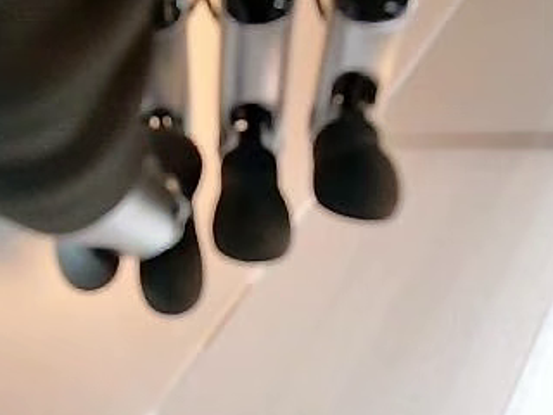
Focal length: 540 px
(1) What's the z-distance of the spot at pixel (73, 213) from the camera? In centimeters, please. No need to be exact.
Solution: 7
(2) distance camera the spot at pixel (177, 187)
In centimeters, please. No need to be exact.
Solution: 11
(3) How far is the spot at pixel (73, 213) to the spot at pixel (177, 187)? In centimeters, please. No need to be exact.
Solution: 4
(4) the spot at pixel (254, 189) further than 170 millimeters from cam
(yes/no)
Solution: No
